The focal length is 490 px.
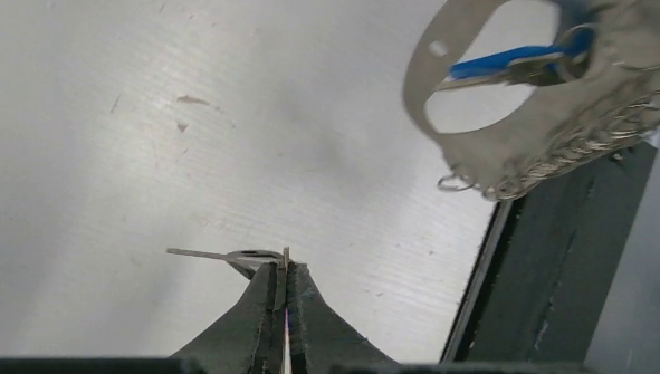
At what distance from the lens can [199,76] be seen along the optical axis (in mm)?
271

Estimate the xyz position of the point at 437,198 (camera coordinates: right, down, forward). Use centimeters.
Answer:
(7.5, 0.8, 35.0)

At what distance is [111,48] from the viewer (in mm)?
250

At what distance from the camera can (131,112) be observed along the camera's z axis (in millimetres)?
255

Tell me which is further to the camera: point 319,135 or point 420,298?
point 420,298

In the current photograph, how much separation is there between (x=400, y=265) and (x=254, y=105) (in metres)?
0.147

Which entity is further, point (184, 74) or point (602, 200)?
point (602, 200)

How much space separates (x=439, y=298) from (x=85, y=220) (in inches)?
9.56

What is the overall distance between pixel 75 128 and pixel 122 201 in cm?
4.4

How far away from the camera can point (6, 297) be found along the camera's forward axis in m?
0.229

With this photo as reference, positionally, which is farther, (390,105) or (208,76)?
(390,105)

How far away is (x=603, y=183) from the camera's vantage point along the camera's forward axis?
42.9 cm

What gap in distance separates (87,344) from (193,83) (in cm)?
15.5

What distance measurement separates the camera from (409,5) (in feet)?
1.093

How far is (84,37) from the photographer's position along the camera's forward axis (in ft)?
0.799

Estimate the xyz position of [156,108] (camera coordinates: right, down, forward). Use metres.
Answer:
(-0.095, -0.043, 0.261)

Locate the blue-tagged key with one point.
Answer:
(499, 58)

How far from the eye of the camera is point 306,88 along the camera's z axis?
30.2 centimetres
